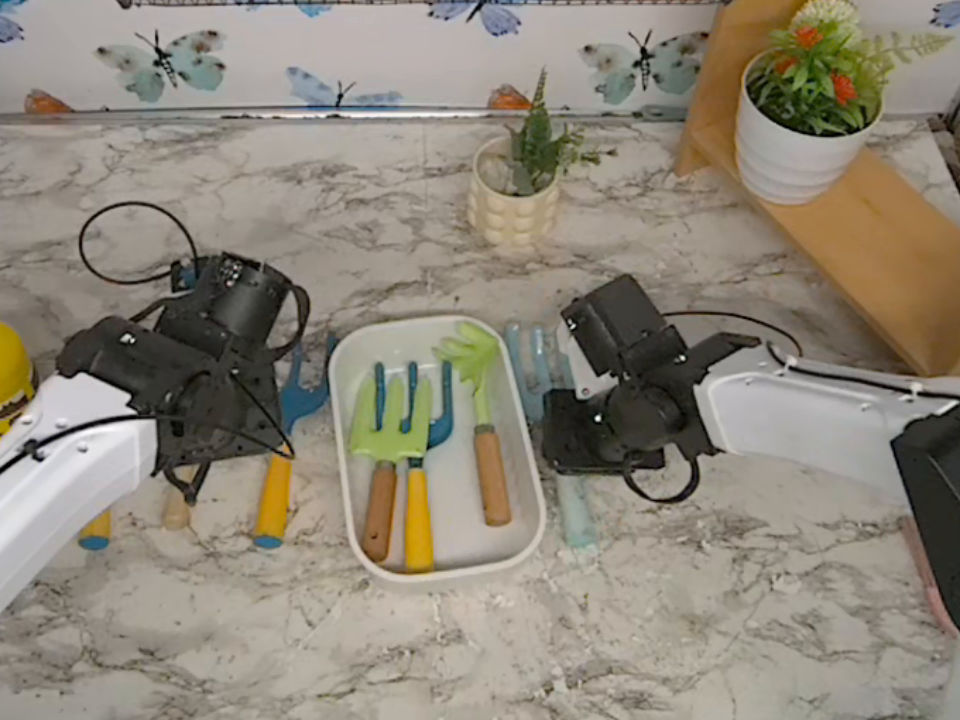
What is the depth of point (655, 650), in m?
0.860
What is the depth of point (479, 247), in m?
1.121
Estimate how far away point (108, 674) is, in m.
0.849
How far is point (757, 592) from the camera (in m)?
0.892
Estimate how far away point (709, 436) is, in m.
0.697
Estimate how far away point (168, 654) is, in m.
0.859
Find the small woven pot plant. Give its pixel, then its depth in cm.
(514, 180), 104.4 cm
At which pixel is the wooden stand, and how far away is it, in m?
(895, 249), 1.033 m
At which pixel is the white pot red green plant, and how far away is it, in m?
(804, 116), 0.967 m
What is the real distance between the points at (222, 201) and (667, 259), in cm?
48.0
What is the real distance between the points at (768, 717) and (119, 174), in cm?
83.1
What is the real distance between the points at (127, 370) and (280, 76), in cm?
70.4
